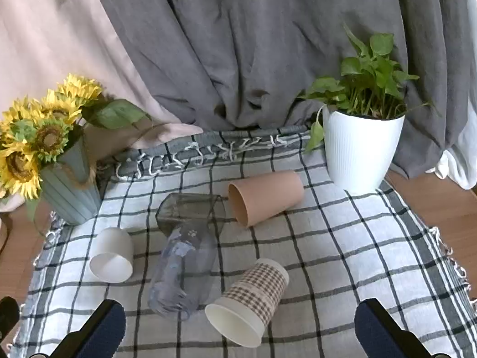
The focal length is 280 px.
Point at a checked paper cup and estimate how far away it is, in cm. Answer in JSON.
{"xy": [249, 302], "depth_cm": 28.8}
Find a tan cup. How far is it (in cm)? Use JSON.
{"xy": [265, 197], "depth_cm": 41.5}
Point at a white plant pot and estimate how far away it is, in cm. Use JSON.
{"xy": [363, 154], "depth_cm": 40.3}
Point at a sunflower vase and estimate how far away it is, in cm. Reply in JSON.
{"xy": [71, 190], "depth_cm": 45.4}
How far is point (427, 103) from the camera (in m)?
0.382
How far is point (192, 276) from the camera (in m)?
0.332
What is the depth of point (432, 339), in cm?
27.2
